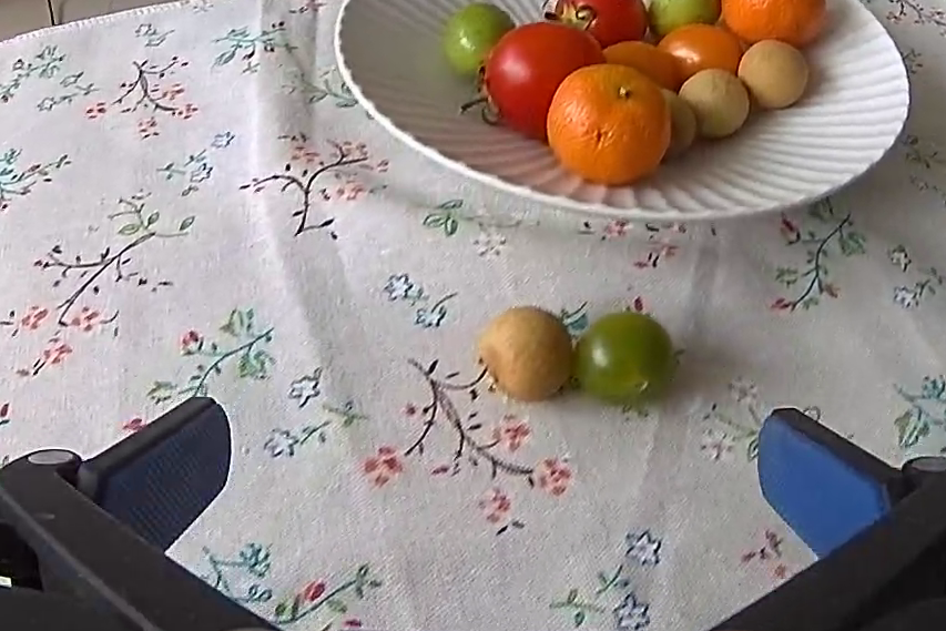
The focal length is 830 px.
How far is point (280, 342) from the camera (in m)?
0.235
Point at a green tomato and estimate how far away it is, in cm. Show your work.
Location: (626, 357)
Endpoints: (574, 355), (675, 360)
Size in the image = √((675 - 574)² + (360 - 355)²) = 101 px
Real size ≈ 2.7 cm
Distance from the camera = focal length × real size / size in the image = 830 × 2.7 / 101 = 22.2 cm
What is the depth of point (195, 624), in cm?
6.2
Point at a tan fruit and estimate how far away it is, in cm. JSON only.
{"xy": [526, 352], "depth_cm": 21.2}
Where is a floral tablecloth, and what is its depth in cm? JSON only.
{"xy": [132, 238], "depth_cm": 26.5}
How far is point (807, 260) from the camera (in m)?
0.261
